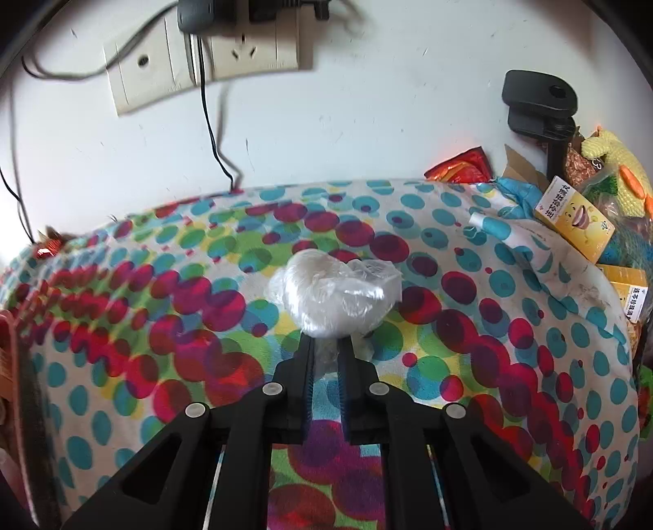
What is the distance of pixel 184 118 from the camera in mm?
163

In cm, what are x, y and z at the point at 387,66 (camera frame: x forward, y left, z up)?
(15.4, -5.3, 18.0)

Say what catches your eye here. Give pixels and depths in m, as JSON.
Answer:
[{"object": "dotted cloth", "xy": [163, 326], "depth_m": 0.140}]

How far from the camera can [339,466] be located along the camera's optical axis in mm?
94

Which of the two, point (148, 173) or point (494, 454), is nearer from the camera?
point (494, 454)

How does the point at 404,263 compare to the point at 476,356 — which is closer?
the point at 476,356

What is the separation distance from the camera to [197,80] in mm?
136

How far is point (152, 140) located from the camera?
0.17 metres

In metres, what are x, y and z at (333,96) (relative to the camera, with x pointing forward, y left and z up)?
(0.174, -0.007, 0.154)

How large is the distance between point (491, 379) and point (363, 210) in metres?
0.16

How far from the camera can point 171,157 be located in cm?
18.8

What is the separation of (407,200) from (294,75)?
0.500ft

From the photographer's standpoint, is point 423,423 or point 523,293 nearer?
point 423,423

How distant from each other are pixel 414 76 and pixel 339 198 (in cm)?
13.9

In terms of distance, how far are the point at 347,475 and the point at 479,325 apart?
4.63 inches

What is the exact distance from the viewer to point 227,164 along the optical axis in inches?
8.29

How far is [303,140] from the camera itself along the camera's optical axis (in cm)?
20.5

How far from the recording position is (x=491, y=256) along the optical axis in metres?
0.17
